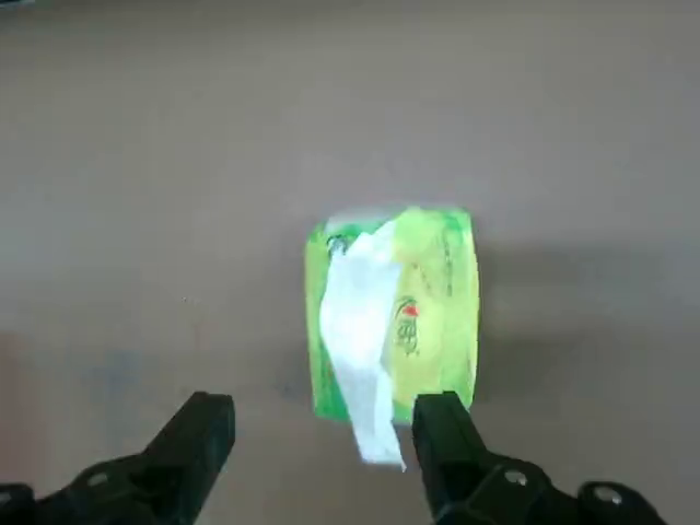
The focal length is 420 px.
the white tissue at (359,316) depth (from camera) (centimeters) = 23.4
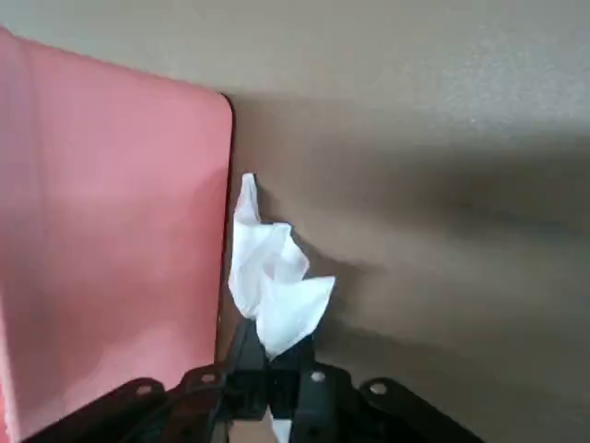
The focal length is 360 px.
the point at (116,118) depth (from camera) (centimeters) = 11.6
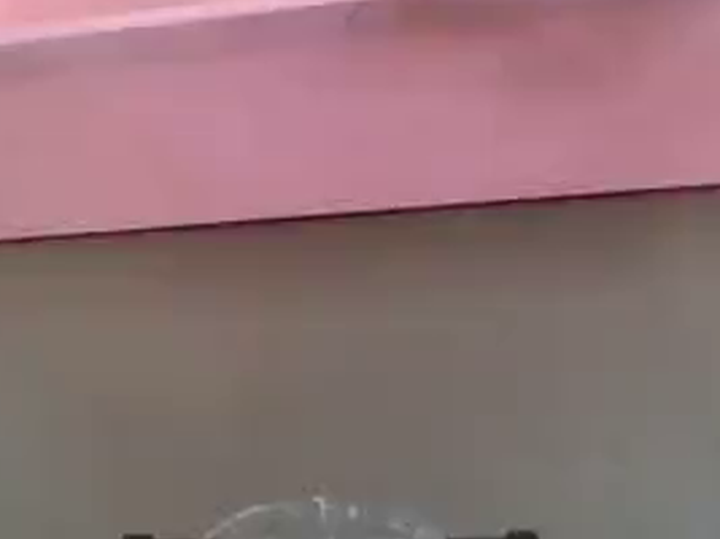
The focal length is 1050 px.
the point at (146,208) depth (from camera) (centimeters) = 33.1
